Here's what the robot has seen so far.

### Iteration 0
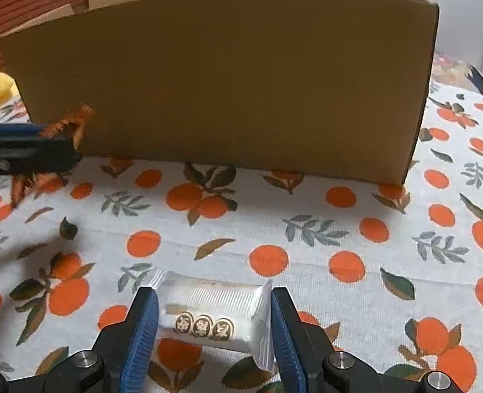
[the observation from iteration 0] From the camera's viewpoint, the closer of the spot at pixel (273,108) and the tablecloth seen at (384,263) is the tablecloth seen at (384,263).

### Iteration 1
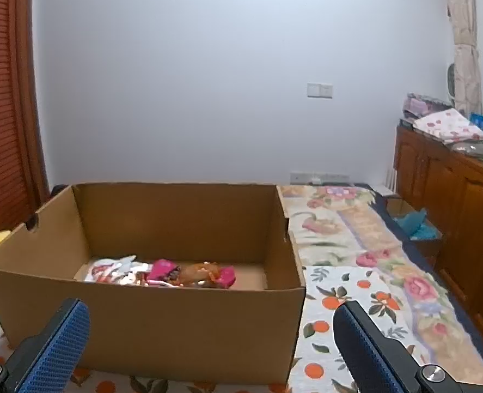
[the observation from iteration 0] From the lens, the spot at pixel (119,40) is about 18.2 cm away.
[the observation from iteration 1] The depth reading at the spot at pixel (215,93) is 208.3 cm.
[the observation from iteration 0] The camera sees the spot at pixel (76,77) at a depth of 20.9 cm.
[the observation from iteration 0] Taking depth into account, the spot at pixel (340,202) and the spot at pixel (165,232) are 11.0 cm apart.
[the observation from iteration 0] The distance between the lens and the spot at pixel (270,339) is 11.1 cm.
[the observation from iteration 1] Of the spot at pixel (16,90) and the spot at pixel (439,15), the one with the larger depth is the spot at pixel (439,15).
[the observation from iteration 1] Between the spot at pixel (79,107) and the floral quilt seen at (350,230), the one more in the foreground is the floral quilt seen at (350,230).
